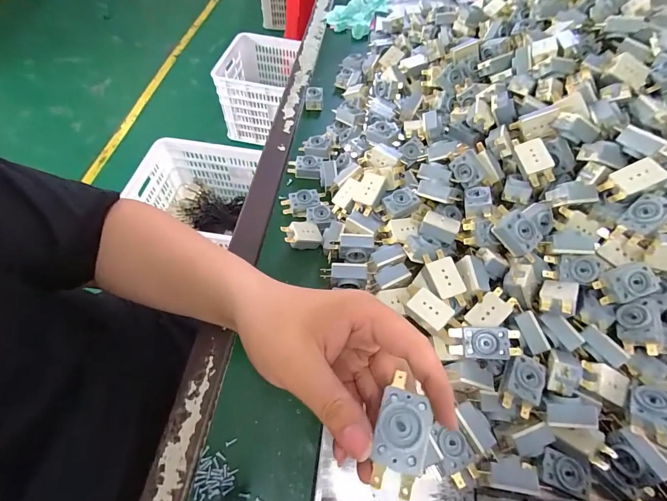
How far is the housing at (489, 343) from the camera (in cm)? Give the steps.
Edge pixels: (448, 347), (520, 348)
Physical span ≈ 6.3 cm
Span in the image = sqrt((520 - 448)^2 + (348 - 347)^2) = 72 px
Focal length ≈ 340 px
Distance from the camera = focal length * physical span / span in the image = 340 * 6.3 / 72 = 29.8 cm
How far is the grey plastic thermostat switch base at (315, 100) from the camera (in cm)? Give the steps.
Edge pixels: (313, 86), (313, 111)
Physical span ≈ 4.1 cm
Span in the image = 111 - 86 = 25 px
Distance from the camera = focal length * physical span / span in the image = 340 * 4.1 / 25 = 55.8 cm
